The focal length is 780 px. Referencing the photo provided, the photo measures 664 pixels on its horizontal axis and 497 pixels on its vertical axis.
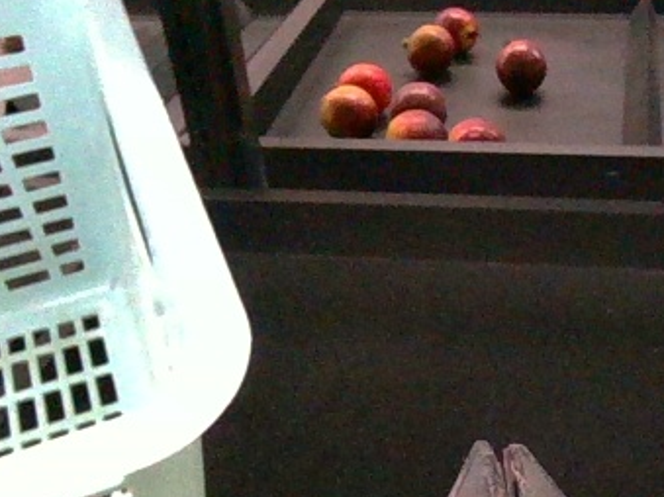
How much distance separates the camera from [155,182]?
0.267m

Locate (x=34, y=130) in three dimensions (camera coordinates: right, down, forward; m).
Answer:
(-0.148, -0.059, 0.418)

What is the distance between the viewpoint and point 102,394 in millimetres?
446

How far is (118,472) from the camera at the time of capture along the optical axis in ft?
0.625

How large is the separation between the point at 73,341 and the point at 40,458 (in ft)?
0.915

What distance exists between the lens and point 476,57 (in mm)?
1343

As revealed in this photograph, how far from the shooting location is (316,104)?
1.211 meters

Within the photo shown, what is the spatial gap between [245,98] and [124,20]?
576mm

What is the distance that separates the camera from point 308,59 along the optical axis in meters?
1.357

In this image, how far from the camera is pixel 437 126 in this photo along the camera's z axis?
100.0cm

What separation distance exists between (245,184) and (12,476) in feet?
2.509

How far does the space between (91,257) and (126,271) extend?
0.067ft

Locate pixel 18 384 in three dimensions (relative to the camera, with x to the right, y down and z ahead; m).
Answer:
(-0.172, 0.076, 0.453)

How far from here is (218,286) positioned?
0.232m

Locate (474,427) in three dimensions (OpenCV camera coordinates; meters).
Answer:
(0.121, 0.152, 0.647)

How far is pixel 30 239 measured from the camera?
455mm
